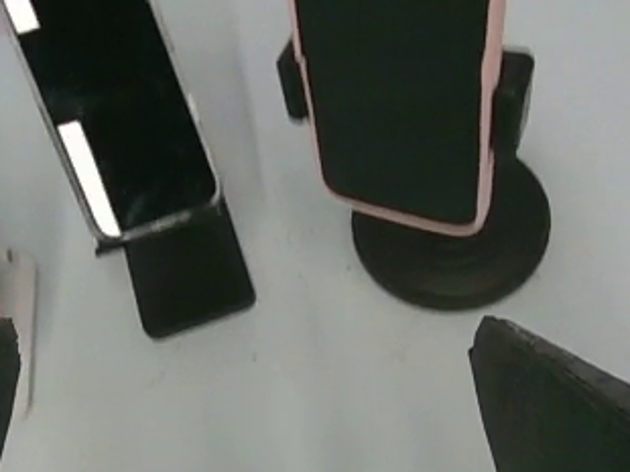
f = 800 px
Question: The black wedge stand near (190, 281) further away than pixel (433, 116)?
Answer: Yep

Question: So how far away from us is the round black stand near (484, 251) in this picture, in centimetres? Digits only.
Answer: 45.4

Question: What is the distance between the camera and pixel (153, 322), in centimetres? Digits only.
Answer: 46.7

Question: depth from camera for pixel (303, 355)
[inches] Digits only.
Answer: 17.8

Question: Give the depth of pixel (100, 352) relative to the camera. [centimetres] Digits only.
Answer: 46.8

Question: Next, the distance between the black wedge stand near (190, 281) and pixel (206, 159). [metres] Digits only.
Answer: 0.093

